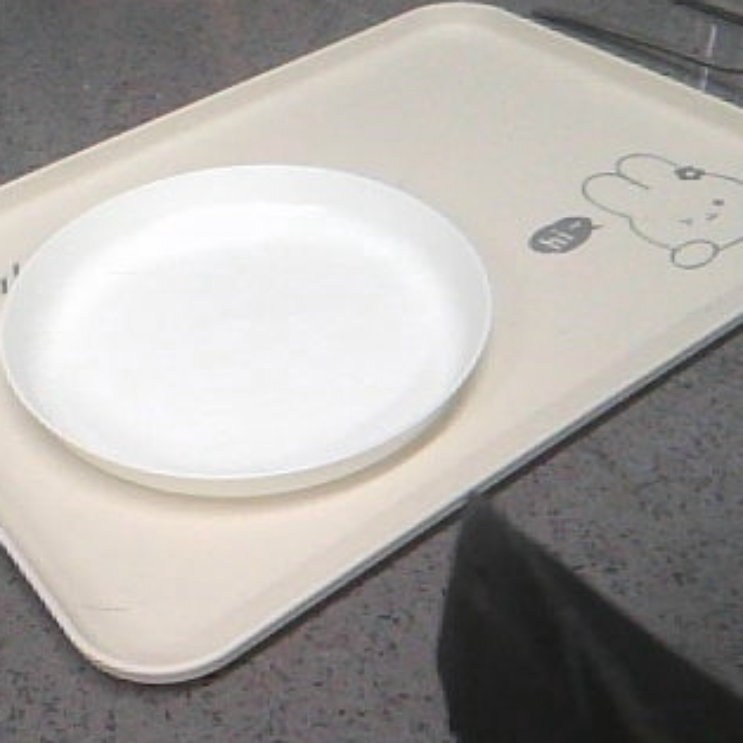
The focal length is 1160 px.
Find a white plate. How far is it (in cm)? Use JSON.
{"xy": [237, 330], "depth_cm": 45.0}
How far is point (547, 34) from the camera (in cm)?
59.5
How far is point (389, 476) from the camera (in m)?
0.388
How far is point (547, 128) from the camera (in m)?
0.542
